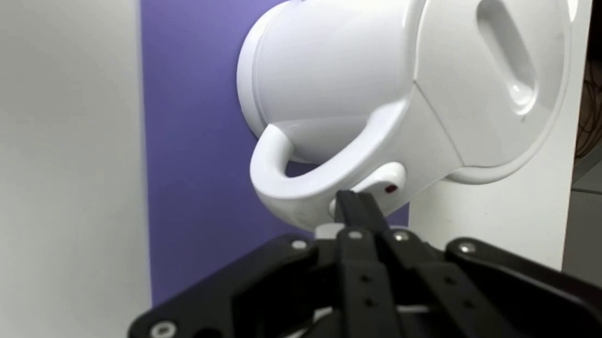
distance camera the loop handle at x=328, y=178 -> 185 mm or so.
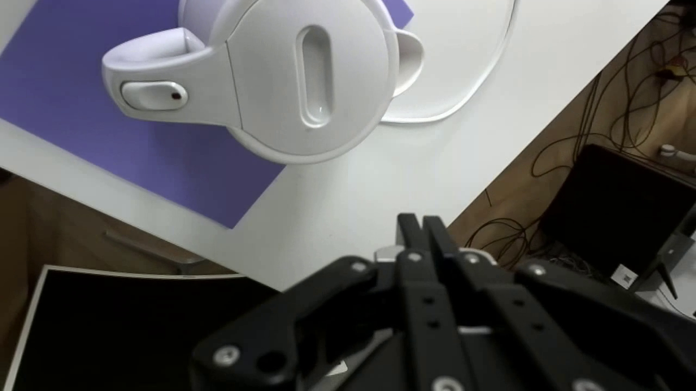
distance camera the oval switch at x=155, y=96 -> 225 mm or so.
